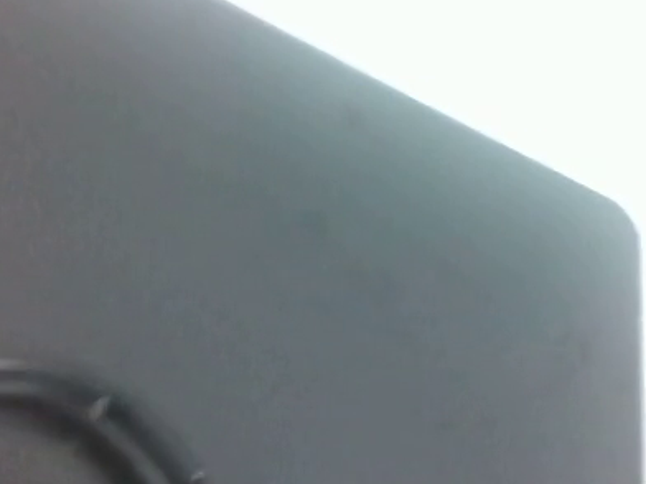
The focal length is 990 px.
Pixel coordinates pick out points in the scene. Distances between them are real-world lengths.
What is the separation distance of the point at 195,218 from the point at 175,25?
5.91 inches

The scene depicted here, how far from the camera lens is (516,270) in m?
0.661

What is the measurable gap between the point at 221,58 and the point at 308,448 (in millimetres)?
266

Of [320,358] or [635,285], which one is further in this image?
[635,285]

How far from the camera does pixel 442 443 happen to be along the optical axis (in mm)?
558

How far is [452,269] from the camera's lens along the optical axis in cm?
63.5

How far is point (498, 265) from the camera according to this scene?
2.151ft

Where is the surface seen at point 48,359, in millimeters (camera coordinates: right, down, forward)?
(-130, 56, 487)

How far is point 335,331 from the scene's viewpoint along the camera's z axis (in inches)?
22.39

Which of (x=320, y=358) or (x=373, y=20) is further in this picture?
(x=373, y=20)

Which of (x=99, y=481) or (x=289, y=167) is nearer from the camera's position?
(x=99, y=481)

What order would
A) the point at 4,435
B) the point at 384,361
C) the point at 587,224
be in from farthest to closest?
1. the point at 587,224
2. the point at 384,361
3. the point at 4,435

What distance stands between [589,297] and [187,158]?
0.952ft

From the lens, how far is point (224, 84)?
63.7 cm

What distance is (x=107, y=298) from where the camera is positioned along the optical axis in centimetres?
51.8

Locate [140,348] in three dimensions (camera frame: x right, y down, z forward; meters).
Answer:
(-0.091, 0.053, 0.511)

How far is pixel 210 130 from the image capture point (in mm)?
610

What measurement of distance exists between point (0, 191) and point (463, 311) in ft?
0.915

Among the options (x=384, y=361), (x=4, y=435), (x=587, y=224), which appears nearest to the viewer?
(x=4, y=435)

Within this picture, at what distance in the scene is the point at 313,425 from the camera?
530 millimetres

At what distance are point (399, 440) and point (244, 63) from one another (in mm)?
267

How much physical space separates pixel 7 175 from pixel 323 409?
207mm

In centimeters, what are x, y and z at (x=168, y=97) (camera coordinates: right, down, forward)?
(-9.4, -8.8, 61.0)
